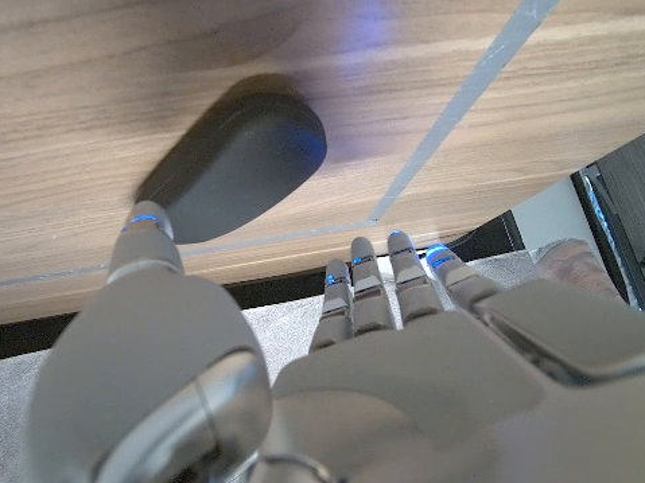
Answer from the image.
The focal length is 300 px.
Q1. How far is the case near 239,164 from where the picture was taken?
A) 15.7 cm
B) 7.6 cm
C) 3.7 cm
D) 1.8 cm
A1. A) 15.7 cm

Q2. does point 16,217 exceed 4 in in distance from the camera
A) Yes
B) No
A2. A) Yes

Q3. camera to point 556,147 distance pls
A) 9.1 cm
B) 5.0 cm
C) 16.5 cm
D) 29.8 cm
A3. D) 29.8 cm

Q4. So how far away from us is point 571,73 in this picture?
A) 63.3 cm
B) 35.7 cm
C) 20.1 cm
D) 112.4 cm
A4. C) 20.1 cm

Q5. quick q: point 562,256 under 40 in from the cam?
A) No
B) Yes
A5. B) Yes

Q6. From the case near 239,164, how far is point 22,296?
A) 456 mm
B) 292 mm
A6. A) 456 mm

